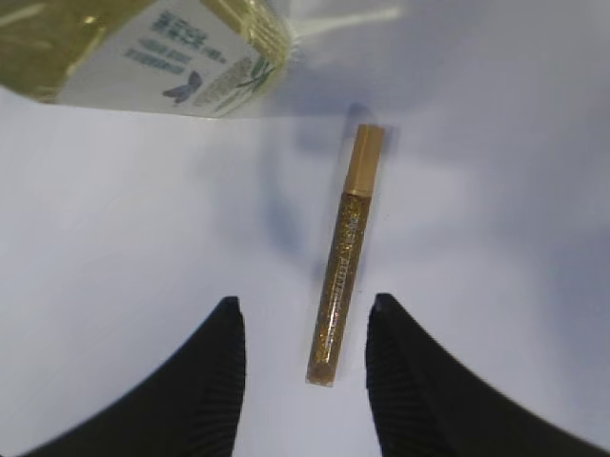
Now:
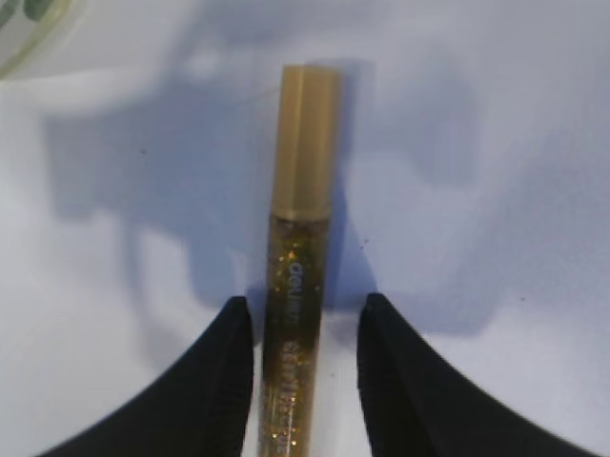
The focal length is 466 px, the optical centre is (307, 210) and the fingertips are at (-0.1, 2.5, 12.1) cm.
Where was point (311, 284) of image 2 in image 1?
[359, 229]
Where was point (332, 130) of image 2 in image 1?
[378, 153]
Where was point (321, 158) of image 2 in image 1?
[372, 165]
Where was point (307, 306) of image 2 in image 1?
[355, 240]
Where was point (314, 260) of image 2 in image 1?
[362, 216]
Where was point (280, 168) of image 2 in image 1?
[351, 168]
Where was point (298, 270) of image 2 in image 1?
[354, 220]
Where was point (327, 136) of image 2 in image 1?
[375, 155]
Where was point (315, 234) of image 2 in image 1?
[365, 204]
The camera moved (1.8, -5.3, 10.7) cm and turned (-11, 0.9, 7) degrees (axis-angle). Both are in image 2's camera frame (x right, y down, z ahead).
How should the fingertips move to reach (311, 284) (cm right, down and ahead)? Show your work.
In image 1: (359, 229)
Lens distortion: small
With the camera's turn undone = (359, 229) rotated by (11, -0.9, -7) degrees = (349, 133)
Shift in y = 133 - 284 = -151 px
Pixels from centre = 133 - 210 = -77 px
Depth = (focal length · move down - pixels from centre · move ahead) / shift = (466 · (-5.3) - (-77) · 10.7) / (-151) = (-2469.8 - (-823.9)) / (-151) = -1645.9 / (-151) = 10.9 cm
Right of the camera = (x - centre x) · depth / focal length = (311 - 307) · 10.9 / 466 = 0.1 cm
Down from the camera = (y - centre y) · depth / focal length = (284 - 210) · 10.9 / 466 = 1.7 cm
From the fingertips = (right, down, depth) - fingertips = (0.1, 1.7, 10.9) - (-0.1, 2.5, 12.1) = (0.2, -0.8, -1.2) cm
Between the fingers? maybe
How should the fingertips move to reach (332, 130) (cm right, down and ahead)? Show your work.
In image 1: (378, 153)
Lens distortion: small
With the camera's turn undone = (378, 153) rotated by (11, -0.9, -7) degrees = (360, 51)
Shift in y = 51 - 130 = -79 px
Pixels from centre = 51 - 210 = -159 px
Depth = (focal length · move down - pixels from centre · move ahead) / shift = (466 · (-5.3) - (-159) · 10.7) / (-79) = (-2469.8 - (-1701.3)) / (-79) = -768.5 / (-79) = 9.7 cm
Right of the camera = (x - centre x) · depth / focal length = (332 - 307) · 9.7 / 466 = 0.5 cm
Down from the camera = (y - centre y) · depth / focal length = (130 - 210) · 9.7 / 466 = -1.7 cm
From the fingertips = (right, down, depth) - fingertips = (0.5, -1.7, 9.7) - (-0.1, 2.5, 12.1) = (0.6, -4.2, -2.4) cm
Between the fingers? no
